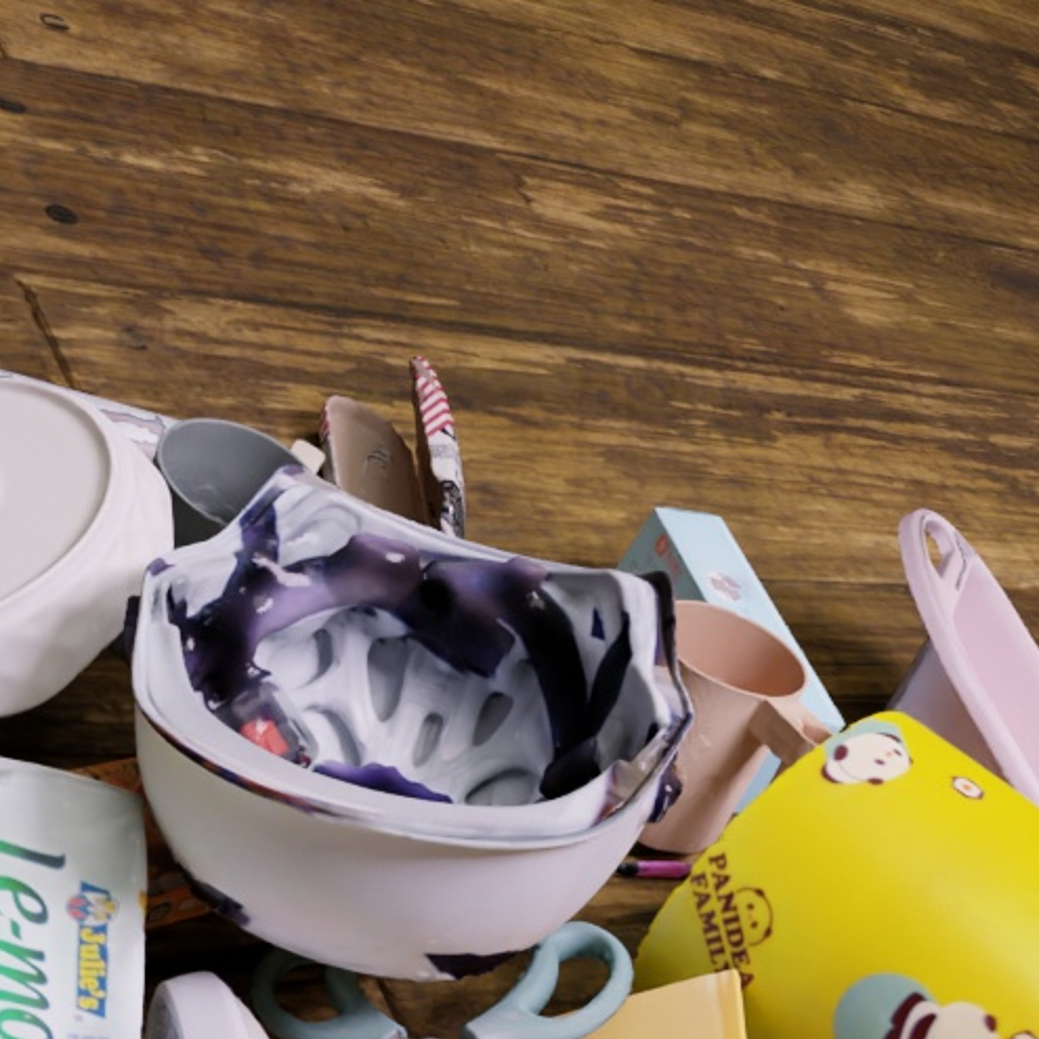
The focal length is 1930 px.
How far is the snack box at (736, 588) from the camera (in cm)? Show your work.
Edge pixels: (653, 509), (778, 765)
Physical size ~ 16.0 cm
Size in pixels = sqrt((778 - 653)**2 + (765 - 509)**2) = 285 px
Depth = focal length * physical size / size in pixels = 1930 * 16.0 / 285 = 108.4 cm
